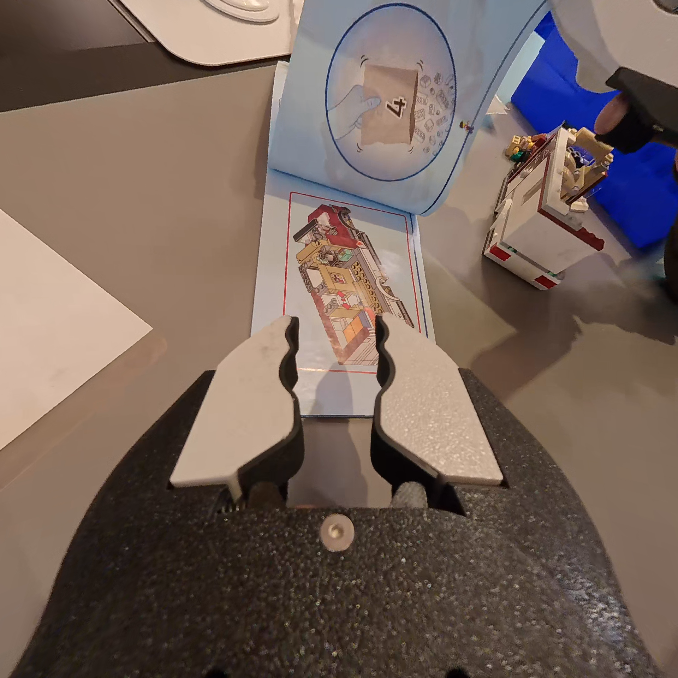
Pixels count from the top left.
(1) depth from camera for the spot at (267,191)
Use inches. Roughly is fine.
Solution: 8 inches
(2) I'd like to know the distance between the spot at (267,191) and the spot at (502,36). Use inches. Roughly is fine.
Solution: 7 inches
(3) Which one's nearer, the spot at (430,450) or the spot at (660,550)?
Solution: the spot at (430,450)
